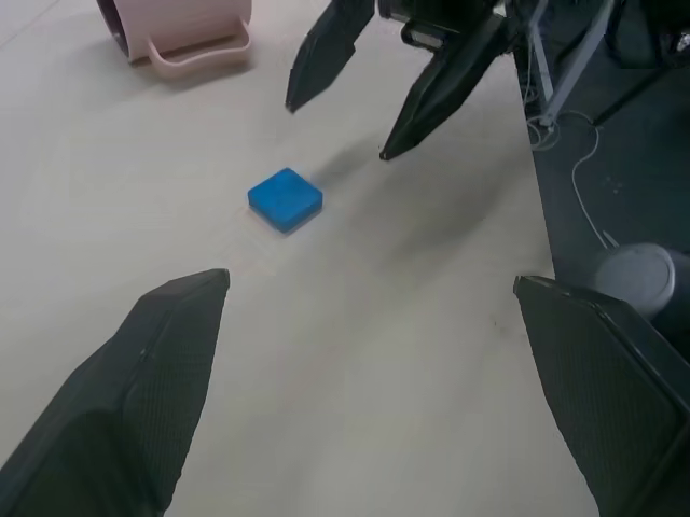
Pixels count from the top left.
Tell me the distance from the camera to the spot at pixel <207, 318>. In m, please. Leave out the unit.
0.09
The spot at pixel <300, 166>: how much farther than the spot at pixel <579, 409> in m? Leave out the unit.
0.19
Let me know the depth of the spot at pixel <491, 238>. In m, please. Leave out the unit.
0.24
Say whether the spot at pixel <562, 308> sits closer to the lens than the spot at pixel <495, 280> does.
Yes
